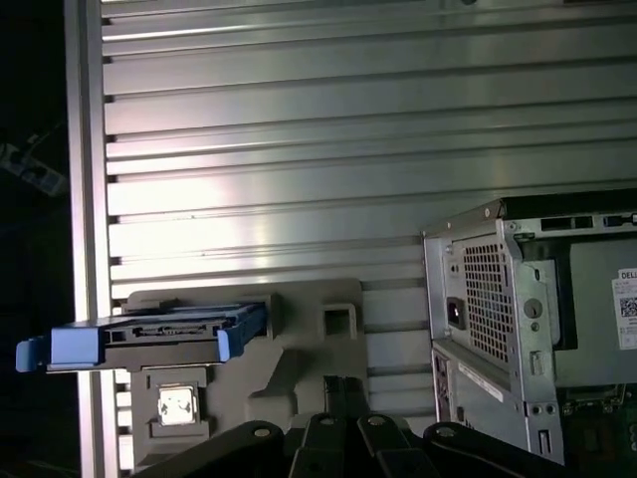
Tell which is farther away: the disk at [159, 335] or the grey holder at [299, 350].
grey holder
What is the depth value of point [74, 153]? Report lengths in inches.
14.9
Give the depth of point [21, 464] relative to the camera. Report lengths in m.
1.190
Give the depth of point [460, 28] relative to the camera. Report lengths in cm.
38.0
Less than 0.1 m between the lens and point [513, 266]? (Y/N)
N
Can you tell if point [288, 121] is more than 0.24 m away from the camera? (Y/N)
Y
